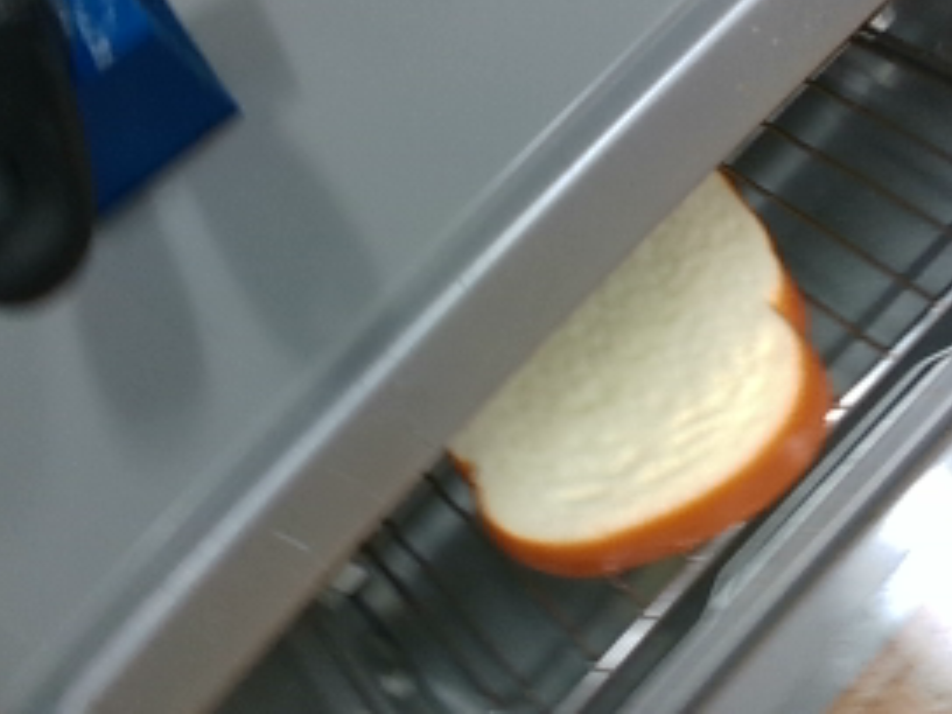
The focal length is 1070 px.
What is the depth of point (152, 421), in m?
0.21
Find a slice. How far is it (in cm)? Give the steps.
Position in the image: (663, 414)
Opposite edges: (521, 558), (793, 286)
Span in pixels = √((793 - 521)² + (558 - 286)²) = 385 px
True span ≈ 9.7 cm
Distance from the camera = focal length · true span / span in pixels = 1070 · 9.7 / 385 = 27.0 cm
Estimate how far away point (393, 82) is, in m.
0.22
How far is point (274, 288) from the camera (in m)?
0.21
